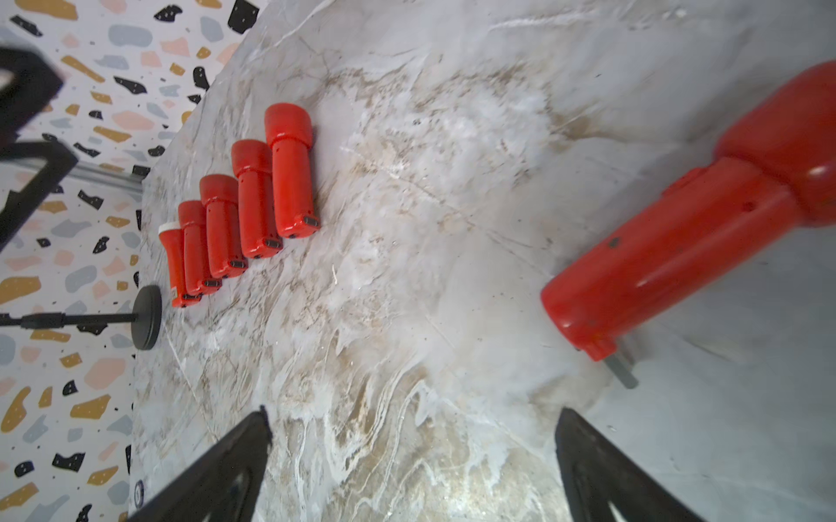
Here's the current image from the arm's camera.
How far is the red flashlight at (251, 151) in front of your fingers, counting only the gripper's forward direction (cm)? ~27cm
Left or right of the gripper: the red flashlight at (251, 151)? Left
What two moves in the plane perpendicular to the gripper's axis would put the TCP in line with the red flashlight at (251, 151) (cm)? 18cm to the left / 4cm up
